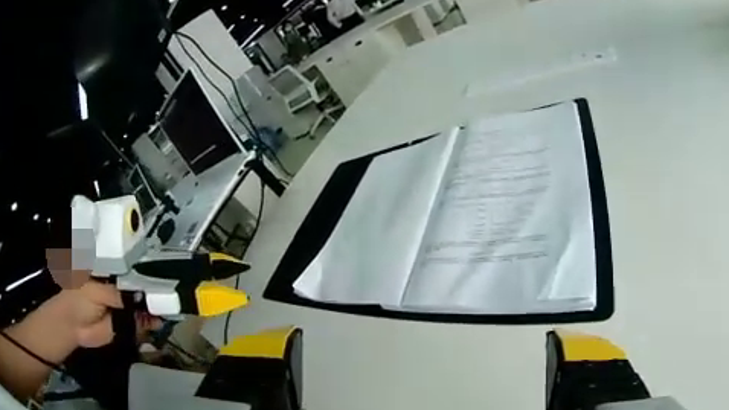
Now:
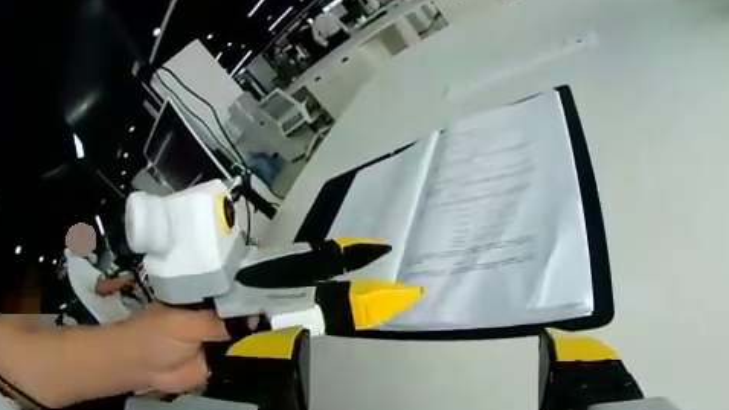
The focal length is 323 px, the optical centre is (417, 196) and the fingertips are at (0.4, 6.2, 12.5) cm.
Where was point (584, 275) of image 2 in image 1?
[590, 273]
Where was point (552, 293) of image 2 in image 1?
[562, 287]
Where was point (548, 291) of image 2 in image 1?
[558, 286]
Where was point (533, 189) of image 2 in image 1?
[549, 192]
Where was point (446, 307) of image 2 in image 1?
[462, 292]
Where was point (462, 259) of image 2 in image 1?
[479, 251]
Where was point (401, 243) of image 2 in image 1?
[420, 230]
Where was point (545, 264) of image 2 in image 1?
[557, 261]
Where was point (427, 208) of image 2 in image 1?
[446, 199]
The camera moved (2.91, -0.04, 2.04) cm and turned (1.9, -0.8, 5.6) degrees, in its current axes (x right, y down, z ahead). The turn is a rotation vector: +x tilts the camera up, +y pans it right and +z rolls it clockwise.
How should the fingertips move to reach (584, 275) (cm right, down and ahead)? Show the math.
Match in image 1: (590, 273)
Lens distortion: too large to triangulate
Depth ≈ 20.3 cm
Right of the camera ≈ 11.9 cm
Down from the camera ≈ 5.6 cm
Offset = (right, down, depth) - fingertips = (11.9, 5.6, 20.3) - (0.4, 6.2, 12.5) = (11.5, -0.6, 7.8) cm
Is that point where the fingertips would close? no
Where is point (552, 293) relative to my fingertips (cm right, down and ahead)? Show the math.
Match in image 1: (562, 287)
Lens distortion: too large to triangulate
Depth ≈ 20.7 cm
Right of the camera ≈ 9.6 cm
Down from the camera ≈ 6.9 cm
Offset = (right, down, depth) - fingertips = (9.6, 6.9, 20.7) - (0.4, 6.2, 12.5) = (9.2, 0.7, 8.2) cm
Is that point where the fingertips would close? no
